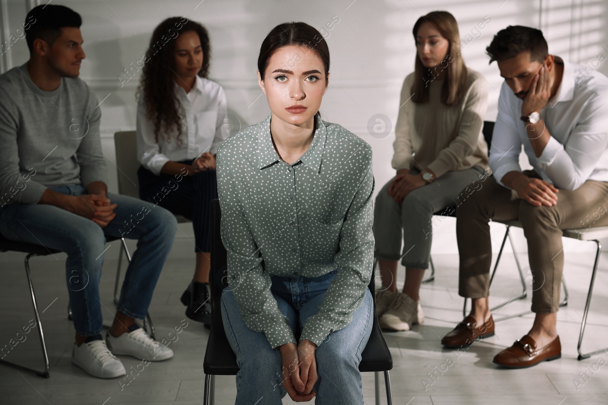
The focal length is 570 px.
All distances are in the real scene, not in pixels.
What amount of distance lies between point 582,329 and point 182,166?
191cm

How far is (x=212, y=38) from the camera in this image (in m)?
3.71

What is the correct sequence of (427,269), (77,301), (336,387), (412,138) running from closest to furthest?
(336,387), (77,301), (412,138), (427,269)

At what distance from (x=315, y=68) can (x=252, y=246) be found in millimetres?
476

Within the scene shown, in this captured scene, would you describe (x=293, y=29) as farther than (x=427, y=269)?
No

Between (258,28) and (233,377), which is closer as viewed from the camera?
(233,377)

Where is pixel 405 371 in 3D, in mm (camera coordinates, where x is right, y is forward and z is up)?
(388, 2189, -646)

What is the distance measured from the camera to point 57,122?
2.40 metres

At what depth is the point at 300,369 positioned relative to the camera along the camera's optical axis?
1331 millimetres

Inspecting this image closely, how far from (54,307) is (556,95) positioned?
2576 millimetres

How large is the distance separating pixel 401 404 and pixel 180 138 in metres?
1.76

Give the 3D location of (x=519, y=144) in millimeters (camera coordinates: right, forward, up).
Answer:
(936, 2480, 251)

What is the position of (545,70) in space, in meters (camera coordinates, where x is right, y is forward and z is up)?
(0.97, 2.29, 0.53)

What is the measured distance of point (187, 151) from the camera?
3008mm

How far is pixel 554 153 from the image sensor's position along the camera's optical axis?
7.40 ft

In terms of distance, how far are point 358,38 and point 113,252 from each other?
7.16 ft

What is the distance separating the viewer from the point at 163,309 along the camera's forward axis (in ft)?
9.47

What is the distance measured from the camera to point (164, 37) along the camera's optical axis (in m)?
3.15

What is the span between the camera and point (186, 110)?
121 inches

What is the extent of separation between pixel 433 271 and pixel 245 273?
2121 mm

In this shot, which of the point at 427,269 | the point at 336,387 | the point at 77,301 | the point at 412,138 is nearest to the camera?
the point at 336,387

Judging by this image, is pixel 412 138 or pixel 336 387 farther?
pixel 412 138

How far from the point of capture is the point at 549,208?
7.28 feet
